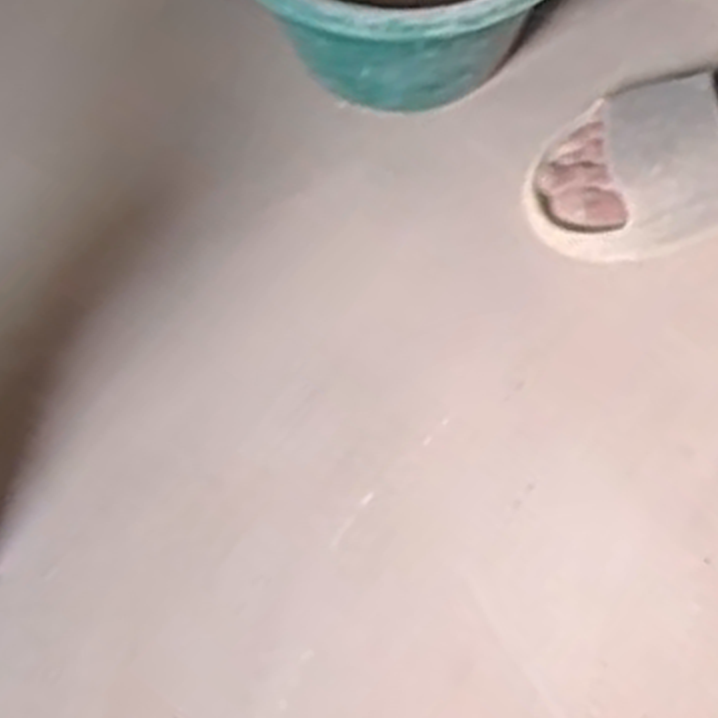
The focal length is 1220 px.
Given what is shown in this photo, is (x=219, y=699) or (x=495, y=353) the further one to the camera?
(x=495, y=353)

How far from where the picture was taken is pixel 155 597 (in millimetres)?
746

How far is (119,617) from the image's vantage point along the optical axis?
741 millimetres

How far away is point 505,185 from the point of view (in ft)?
2.742

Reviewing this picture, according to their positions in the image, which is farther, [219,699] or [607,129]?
[607,129]

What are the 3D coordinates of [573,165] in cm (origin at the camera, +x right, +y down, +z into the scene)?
(14.5, -13.2, 82.2)

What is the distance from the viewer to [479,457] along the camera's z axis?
0.776 m

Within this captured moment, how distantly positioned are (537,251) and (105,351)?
296 millimetres

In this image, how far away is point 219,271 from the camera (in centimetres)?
82.0

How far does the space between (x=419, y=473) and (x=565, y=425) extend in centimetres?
9.8

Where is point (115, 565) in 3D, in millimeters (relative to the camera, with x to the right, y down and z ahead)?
(-147, 123, 752)

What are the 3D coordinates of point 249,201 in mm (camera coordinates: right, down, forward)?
(-77, -111, 850)

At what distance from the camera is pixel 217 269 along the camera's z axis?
2.697 ft

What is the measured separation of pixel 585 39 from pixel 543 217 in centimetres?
16.5

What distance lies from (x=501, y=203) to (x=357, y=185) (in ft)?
0.329

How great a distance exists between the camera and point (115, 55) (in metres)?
1.044

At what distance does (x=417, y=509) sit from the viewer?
0.763m

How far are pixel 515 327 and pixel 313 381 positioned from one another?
0.138 m

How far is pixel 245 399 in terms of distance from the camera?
782mm

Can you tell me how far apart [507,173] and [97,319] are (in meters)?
0.299
